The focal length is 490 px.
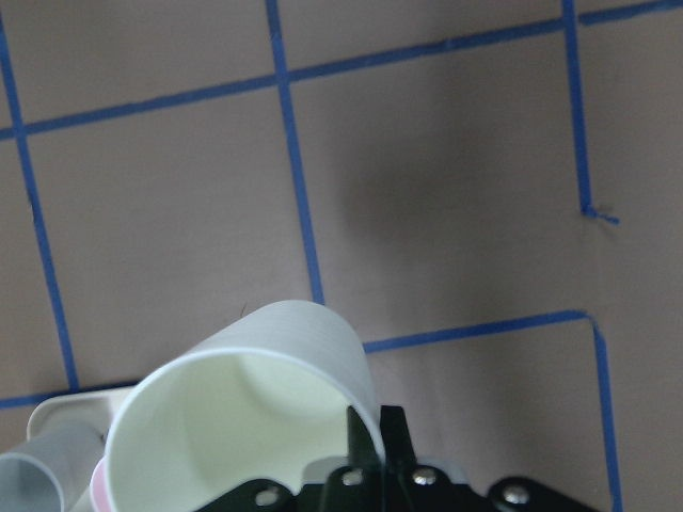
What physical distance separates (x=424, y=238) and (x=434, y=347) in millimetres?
99

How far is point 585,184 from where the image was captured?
422mm

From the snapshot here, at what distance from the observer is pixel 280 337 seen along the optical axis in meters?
0.151

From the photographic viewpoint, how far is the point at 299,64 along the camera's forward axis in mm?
419

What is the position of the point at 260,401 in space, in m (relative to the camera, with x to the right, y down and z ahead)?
(-0.036, 0.062, 0.213)

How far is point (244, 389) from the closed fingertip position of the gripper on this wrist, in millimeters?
74

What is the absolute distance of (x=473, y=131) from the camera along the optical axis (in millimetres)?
420

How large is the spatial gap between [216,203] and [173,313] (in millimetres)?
109

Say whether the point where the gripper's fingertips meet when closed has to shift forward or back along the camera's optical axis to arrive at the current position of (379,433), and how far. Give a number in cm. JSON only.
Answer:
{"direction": "back", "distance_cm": 2.6}

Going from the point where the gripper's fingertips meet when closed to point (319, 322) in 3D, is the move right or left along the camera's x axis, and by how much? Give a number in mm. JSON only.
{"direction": "left", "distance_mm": 22}

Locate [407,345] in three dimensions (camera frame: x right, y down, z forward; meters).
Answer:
(0.057, 0.079, 0.447)

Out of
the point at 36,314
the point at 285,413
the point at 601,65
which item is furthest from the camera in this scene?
the point at 36,314

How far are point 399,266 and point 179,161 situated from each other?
21.4 cm

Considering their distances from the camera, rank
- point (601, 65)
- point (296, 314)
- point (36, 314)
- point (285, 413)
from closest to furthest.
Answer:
point (296, 314)
point (285, 413)
point (601, 65)
point (36, 314)

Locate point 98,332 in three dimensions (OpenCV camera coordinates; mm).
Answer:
(-227, 69, 458)

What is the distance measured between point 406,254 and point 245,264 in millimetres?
143

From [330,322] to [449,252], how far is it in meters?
0.263

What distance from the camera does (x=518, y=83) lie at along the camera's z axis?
1.357 ft

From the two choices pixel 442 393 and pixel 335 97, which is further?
pixel 442 393

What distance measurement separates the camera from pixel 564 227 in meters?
0.427

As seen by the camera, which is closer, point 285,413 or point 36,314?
point 285,413

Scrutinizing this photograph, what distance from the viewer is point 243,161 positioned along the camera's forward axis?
433mm

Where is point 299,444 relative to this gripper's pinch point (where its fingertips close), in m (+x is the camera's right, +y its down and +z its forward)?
(-0.031, 0.021, 0.048)

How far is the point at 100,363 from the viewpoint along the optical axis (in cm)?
46.1

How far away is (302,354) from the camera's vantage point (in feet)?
0.463

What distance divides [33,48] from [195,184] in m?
0.182

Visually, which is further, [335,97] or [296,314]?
[335,97]
